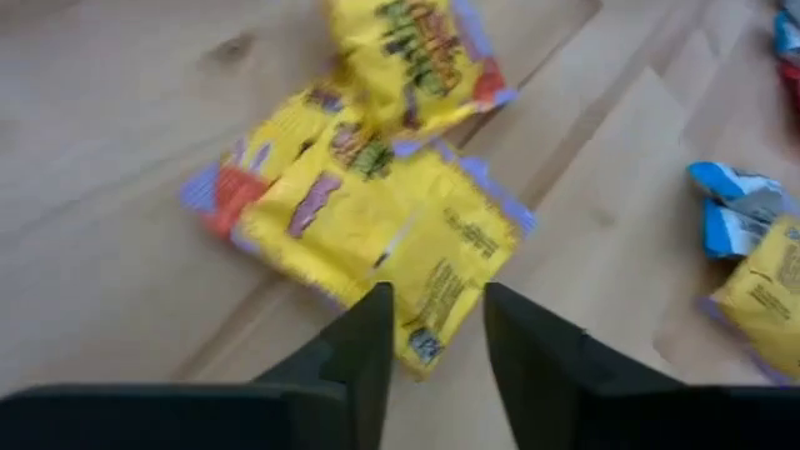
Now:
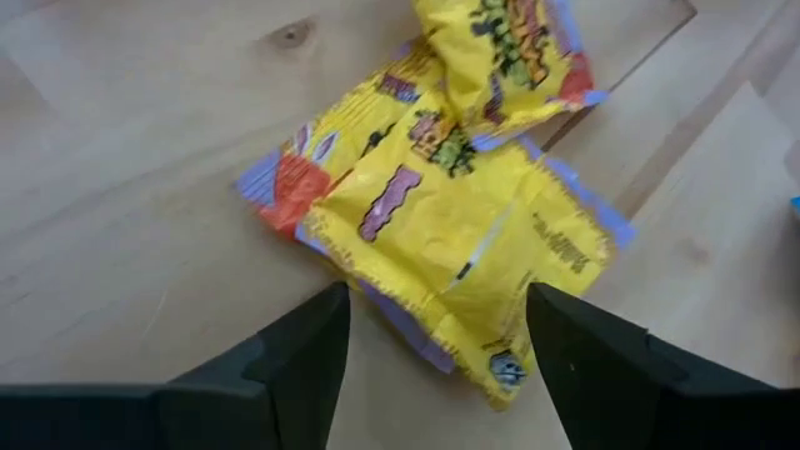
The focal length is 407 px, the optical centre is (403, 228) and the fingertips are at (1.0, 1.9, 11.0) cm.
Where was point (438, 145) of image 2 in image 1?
[357, 152]
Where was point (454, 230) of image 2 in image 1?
[371, 225]
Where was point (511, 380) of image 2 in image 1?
[430, 353]
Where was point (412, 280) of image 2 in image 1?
[335, 270]
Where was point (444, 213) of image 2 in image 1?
[362, 211]
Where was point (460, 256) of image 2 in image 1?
[377, 248]
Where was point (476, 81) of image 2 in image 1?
[392, 95]
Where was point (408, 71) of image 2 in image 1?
[333, 84]
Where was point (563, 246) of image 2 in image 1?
[474, 236]
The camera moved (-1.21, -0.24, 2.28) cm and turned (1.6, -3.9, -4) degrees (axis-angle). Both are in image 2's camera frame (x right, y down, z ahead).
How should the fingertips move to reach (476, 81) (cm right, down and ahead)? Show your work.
Match in image 1: (392, 95)
Lens distortion: small
Without the rotation = (392, 95) rotated by (-1.6, 3.9, 4) degrees = (429, 108)
Parallax in x = 429 - 476 = -47 px
Pixels from centre = 429 - 403 = 26 px
Depth = (focal length × move right - pixels from centre × move ahead) / parallax = (407 × (-1.21) - 26 × 2.28) / (-47) = (-492.47 - 59.28) / (-47) = -551.75 / (-47) = 11.7 cm
Right of the camera = (x - centre x) × depth / focal length = (476 - 403) × 11.7 / 407 = 2.1 cm
Down from the camera = (y - centre y) × depth / focal length = (81 - 228) × 11.7 / 407 = -4.2 cm
Offset = (right, down, depth) - fingertips = (2.1, -4.2, 11.7) - (1.0, 1.9, 11.0) = (1.1, -6.1, 0.7) cm
Is that point where the fingertips would close? no
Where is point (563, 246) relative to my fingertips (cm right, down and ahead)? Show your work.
Match in image 1: (474, 236)
Lens distortion: small
Without the rotation = (474, 236) rotated by (-1.6, 3.9, 4) degrees = (502, 254)
Parallax in x = 502 - 563 = -61 px
Pixels from centre = 502 - 403 = 99 px
Depth = (focal length × move right - pixels from centre × move ahead) / parallax = (407 × (-1.21) - 99 × 2.28) / (-61) = (-492.47 - 225.72) / (-61) = -718.19 / (-61) = 11.8 cm
Right of the camera = (x - centre x) × depth / focal length = (563 - 403) × 11.8 / 407 = 4.6 cm
Down from the camera = (y - centre y) × depth / focal length = (246 - 228) × 11.8 / 407 = 0.5 cm
Offset = (right, down, depth) - fingertips = (4.6, 0.5, 11.8) - (1.0, 1.9, 11.0) = (3.6, -1.4, 0.8) cm
Is that point where the fingertips would close? maybe
